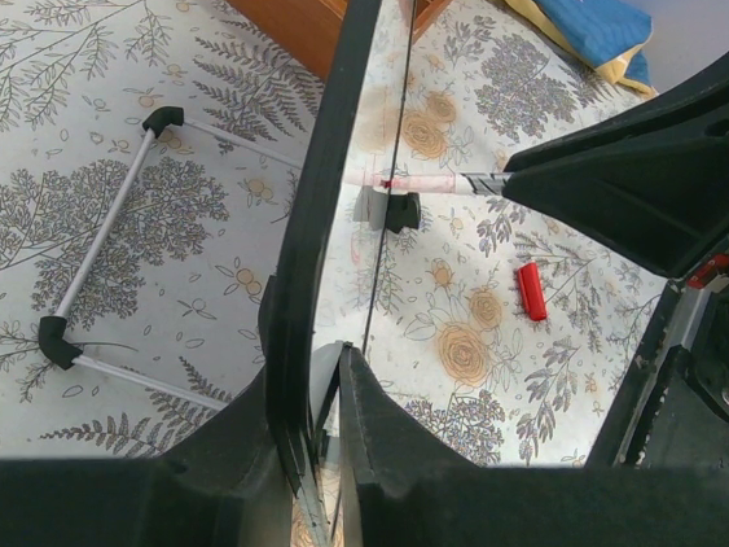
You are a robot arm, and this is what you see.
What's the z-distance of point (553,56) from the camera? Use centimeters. 57.5 centimeters
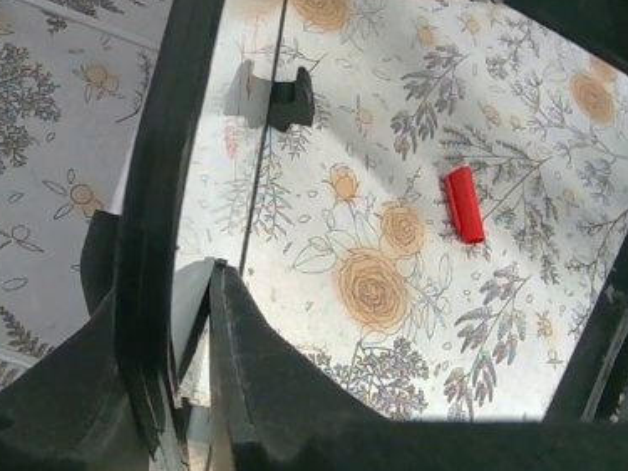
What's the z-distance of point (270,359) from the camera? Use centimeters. 9.5 centimeters
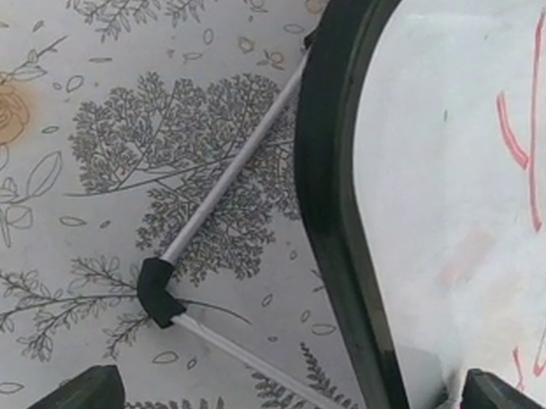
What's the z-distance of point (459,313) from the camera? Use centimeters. 13.6 centimeters
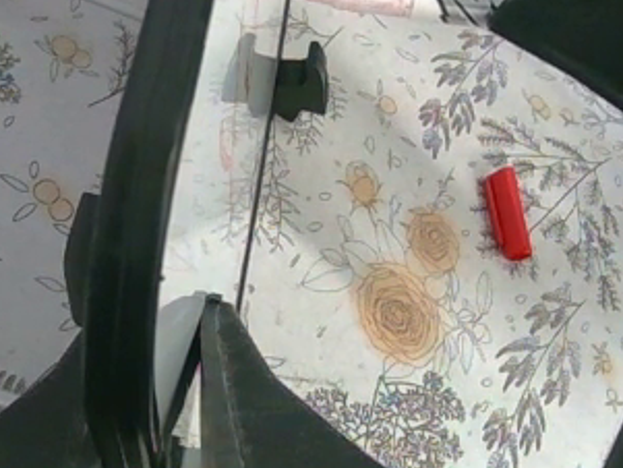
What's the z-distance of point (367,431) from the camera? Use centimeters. 32.7 centimeters
